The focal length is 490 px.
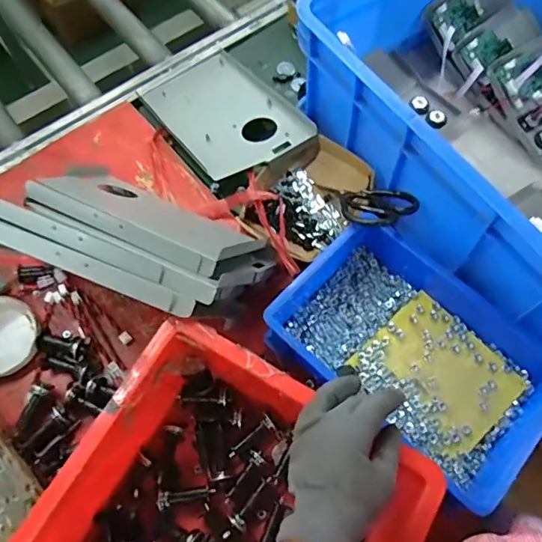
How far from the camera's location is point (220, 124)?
740 mm

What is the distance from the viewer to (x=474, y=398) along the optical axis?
0.574 meters

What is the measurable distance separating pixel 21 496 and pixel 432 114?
73.9 cm

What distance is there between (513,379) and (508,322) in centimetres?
7.6

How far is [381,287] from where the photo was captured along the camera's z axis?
2.111 feet

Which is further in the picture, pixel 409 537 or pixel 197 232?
pixel 197 232

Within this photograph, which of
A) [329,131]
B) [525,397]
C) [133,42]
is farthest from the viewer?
[133,42]

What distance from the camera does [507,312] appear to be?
0.568m

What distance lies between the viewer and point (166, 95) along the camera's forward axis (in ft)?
2.596

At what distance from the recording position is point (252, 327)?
24.88 inches

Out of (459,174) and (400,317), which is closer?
(459,174)

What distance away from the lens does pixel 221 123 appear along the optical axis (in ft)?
2.431

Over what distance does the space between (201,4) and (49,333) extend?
66.6 cm

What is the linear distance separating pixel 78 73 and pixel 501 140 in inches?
27.94

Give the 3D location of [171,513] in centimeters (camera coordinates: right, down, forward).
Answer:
(-11.3, 27.4, 55.4)

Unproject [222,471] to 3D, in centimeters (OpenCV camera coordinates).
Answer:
(-5.5, 22.8, 55.8)

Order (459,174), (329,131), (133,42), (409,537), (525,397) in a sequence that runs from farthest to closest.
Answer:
1. (133,42)
2. (329,131)
3. (525,397)
4. (459,174)
5. (409,537)

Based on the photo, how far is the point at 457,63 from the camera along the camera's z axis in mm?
732

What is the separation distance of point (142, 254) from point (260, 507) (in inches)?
12.13

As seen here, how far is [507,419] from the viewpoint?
0.573m

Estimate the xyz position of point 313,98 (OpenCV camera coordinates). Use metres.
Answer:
(0.060, -0.246, 0.699)

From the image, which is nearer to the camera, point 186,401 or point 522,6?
point 186,401

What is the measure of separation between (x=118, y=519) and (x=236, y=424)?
0.530 ft
